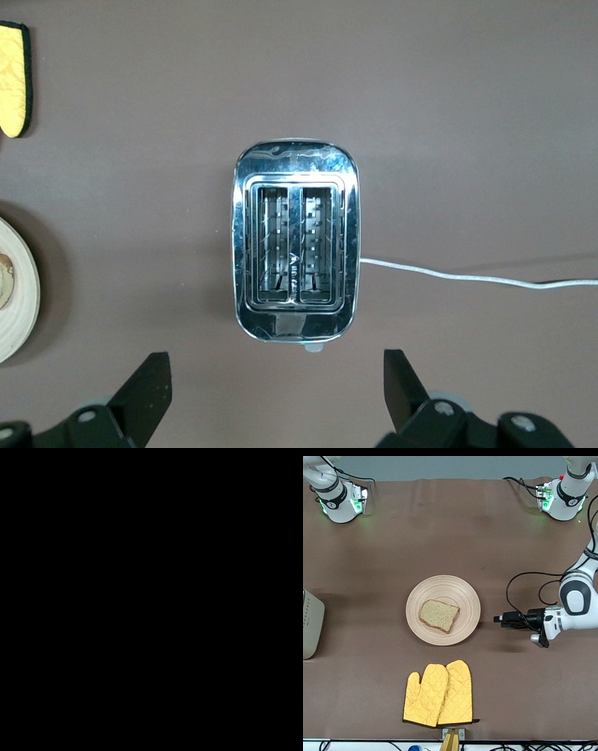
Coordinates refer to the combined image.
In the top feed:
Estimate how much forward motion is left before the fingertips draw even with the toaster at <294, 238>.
0.275 meters

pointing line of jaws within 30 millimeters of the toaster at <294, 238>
yes

